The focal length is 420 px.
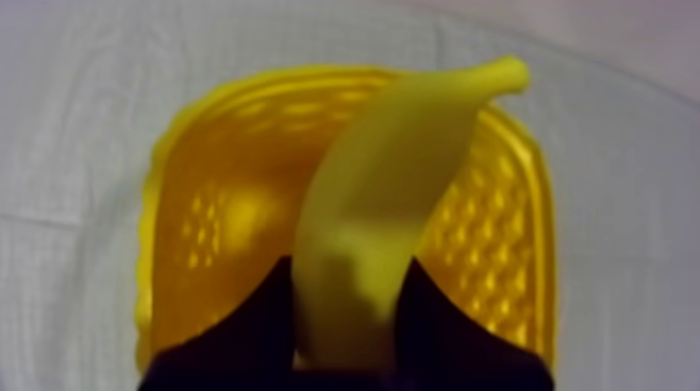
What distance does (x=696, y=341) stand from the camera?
318mm

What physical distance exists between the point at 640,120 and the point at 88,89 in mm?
498

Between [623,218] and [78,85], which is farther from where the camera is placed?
[623,218]

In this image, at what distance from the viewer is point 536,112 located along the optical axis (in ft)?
1.035

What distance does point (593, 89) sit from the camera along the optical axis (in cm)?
33.6

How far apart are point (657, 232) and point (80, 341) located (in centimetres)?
49.9

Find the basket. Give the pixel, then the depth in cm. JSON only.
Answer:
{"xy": [196, 207], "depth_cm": 18.0}

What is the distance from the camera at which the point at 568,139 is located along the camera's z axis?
31.8cm

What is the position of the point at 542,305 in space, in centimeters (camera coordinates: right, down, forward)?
(9.5, 5.5, 18.5)

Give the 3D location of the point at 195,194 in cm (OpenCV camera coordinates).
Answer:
(-7.0, 0.0, 17.8)

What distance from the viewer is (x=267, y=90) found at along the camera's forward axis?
0.553 ft

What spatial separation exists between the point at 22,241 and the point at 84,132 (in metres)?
0.090

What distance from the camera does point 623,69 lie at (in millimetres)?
353

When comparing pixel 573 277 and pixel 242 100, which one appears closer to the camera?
pixel 242 100

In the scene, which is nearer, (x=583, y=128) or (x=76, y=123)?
(x=76, y=123)

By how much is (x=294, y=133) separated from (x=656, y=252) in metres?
0.359

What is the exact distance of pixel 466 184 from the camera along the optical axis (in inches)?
9.11

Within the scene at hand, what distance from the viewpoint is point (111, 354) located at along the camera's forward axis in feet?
0.731

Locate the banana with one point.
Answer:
(399, 175)
